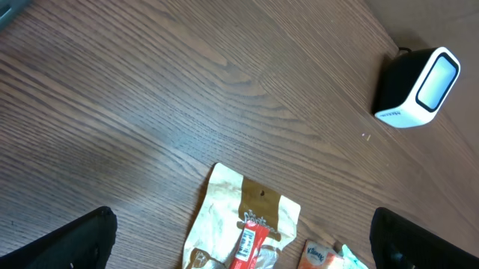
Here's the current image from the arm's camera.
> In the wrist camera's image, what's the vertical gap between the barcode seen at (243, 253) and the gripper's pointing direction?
Just 164mm down.
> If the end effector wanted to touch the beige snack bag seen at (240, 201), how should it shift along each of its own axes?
The gripper should go 1mm to the right, 124mm down and 151mm forward.
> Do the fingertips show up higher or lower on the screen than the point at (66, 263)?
In the image, the fingertips appear higher than the point at (66, 263).
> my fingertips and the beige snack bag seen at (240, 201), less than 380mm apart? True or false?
True
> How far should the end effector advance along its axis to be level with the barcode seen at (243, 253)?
Approximately 112mm.
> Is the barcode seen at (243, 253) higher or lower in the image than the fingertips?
In the image, the barcode seen at (243, 253) appears lower than the fingertips.
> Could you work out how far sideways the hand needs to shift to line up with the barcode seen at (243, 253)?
My estimate is 4mm to the right.
